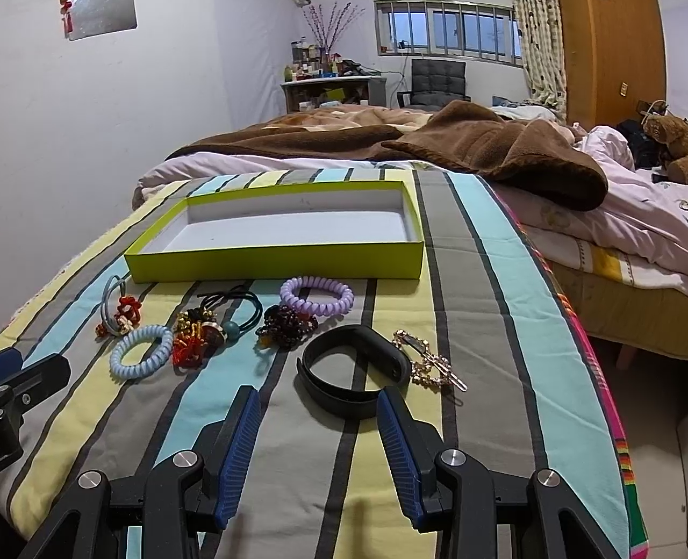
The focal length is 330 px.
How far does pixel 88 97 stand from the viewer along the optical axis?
0.940m

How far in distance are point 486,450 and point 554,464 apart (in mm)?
41

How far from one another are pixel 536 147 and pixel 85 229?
5.150 feet

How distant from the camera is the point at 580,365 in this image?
0.566 ft

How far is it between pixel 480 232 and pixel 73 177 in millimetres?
1463

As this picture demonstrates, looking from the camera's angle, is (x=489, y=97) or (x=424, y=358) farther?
(x=489, y=97)

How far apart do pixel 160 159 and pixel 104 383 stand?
1.618 metres

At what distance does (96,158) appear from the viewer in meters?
1.071

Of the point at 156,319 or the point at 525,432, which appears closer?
the point at 525,432

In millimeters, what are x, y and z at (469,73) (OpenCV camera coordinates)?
(1018, -1645, 2124)

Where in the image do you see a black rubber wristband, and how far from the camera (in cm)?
(353, 377), 18.8 cm

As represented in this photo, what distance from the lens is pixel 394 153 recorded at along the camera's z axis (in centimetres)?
72.6

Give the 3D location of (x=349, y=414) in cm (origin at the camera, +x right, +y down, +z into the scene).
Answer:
(0.3, 7.0, 16.2)

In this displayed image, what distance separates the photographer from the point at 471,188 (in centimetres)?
43.7

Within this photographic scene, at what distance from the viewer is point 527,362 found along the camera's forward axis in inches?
7.25

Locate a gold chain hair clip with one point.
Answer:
(429,363)

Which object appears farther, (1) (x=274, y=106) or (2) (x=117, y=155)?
(1) (x=274, y=106)

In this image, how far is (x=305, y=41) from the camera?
235.0 centimetres

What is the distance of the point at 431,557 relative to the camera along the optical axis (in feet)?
0.325
